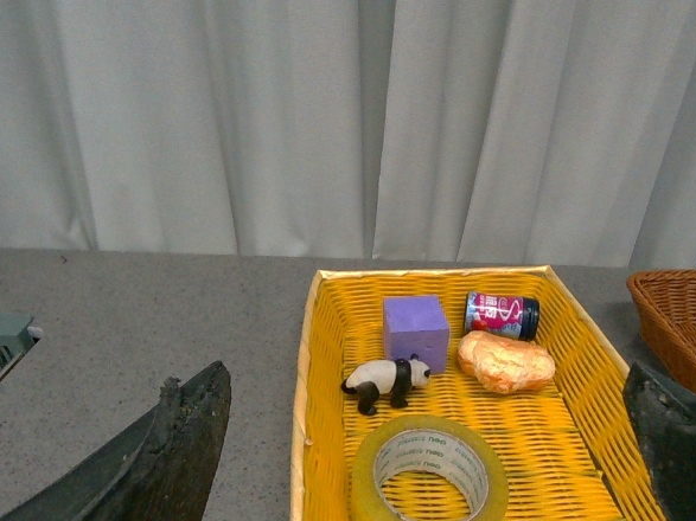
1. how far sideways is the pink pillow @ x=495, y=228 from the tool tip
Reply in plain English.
I can't find the pink pillow in this picture.
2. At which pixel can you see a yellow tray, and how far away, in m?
x=581, y=474, 0.399 meters
